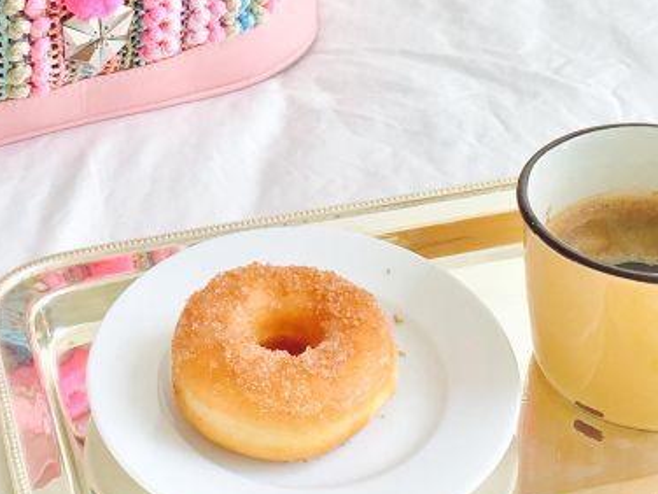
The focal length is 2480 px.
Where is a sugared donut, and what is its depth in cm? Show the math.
Pixel: (282, 359)
Edges: (170, 363), (398, 356)
Span in pixels = sqrt((398 - 170)**2 + (363 - 356)**2) = 228 px
Physical span ~ 7.9 cm
Distance = focal length * physical span / span in pixels = 2480 * 7.9 / 228 = 85.9 cm
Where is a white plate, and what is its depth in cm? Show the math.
Pixel: (361, 470)
Edges: (88, 393), (518, 400)
Span in pixels = sqrt((518 - 88)**2 + (400 - 393)**2) = 430 px
Physical span ~ 15.3 cm
Distance = focal length * physical span / span in pixels = 2480 * 15.3 / 430 = 88.2 cm
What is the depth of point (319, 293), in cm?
90.0
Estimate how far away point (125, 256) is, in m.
0.982
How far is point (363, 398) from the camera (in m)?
0.863
